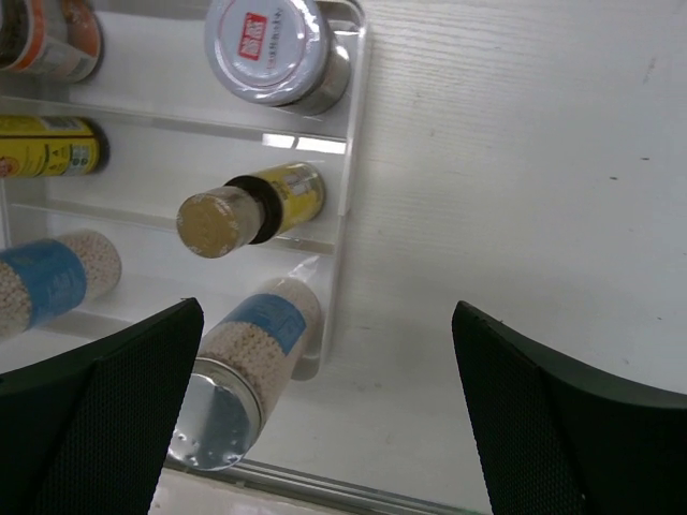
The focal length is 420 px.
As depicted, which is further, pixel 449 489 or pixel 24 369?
pixel 449 489

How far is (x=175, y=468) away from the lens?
415mm

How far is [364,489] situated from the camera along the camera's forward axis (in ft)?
1.27

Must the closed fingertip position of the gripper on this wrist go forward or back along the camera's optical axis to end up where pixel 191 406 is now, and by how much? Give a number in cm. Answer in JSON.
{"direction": "forward", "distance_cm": 5.4}

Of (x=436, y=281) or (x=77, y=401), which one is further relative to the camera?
(x=436, y=281)

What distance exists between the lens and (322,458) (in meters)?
0.38

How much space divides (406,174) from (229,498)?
349 mm

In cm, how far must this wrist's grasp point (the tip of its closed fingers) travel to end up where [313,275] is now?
18.9

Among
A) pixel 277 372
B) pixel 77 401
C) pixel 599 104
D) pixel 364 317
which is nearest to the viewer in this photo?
pixel 77 401

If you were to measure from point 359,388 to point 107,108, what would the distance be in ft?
0.99

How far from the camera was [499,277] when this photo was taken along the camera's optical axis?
12.44 inches

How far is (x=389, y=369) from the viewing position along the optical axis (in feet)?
1.15

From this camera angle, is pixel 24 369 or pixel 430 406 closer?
pixel 24 369

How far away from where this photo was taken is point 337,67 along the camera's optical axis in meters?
0.25

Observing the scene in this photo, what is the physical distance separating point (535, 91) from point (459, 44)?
60 mm

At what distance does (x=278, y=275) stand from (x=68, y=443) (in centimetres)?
26.5

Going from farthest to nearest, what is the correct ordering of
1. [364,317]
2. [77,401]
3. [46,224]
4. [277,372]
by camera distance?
[46,224] → [364,317] → [277,372] → [77,401]

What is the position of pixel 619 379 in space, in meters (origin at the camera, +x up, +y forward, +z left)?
(-0.023, 0.082, -0.055)

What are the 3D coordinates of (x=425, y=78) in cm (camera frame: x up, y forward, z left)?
(12.9, 29.1, -5.7)

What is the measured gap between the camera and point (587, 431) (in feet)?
0.22

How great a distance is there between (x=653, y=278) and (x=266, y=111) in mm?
304

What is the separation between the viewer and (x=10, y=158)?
0.26m

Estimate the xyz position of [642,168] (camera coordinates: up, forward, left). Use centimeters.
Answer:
(6.4, 28.2, -20.3)

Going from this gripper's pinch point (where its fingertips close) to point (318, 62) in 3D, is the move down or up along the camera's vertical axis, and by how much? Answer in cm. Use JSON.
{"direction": "up", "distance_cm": 11.7}

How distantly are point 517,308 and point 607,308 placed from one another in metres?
0.06

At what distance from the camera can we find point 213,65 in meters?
0.21

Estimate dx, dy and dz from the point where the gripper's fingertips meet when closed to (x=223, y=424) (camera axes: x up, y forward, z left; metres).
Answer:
(-0.062, 0.054, 0.052)
